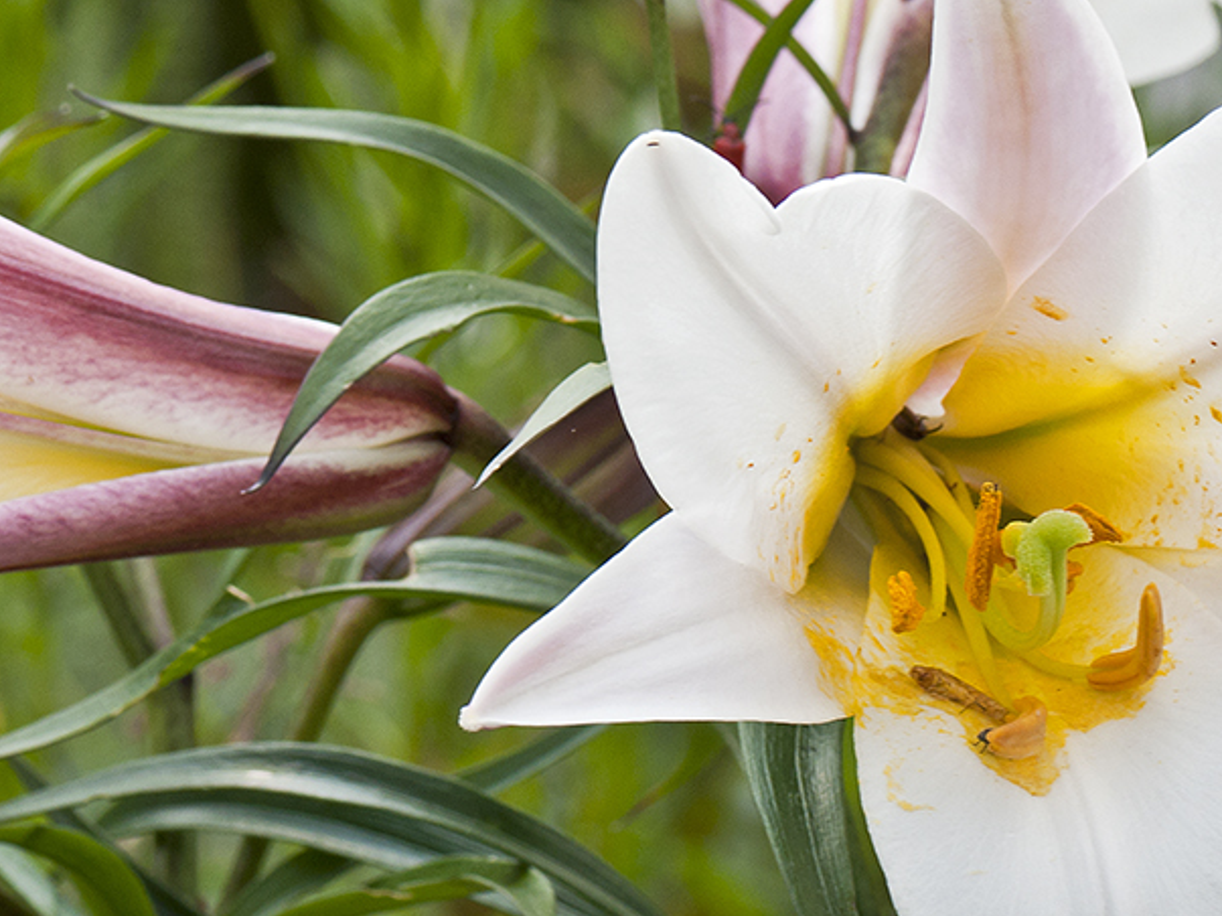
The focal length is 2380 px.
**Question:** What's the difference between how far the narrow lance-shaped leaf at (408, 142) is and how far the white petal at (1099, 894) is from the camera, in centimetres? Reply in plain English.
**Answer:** Roughly 5 centimetres farther from the camera.

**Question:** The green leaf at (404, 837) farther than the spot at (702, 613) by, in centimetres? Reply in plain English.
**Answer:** Around 5 centimetres deeper.

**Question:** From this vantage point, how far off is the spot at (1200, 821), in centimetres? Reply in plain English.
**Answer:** Roughly 28 centimetres from the viewpoint.

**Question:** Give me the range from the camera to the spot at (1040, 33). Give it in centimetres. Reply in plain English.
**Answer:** Approximately 28 centimetres.

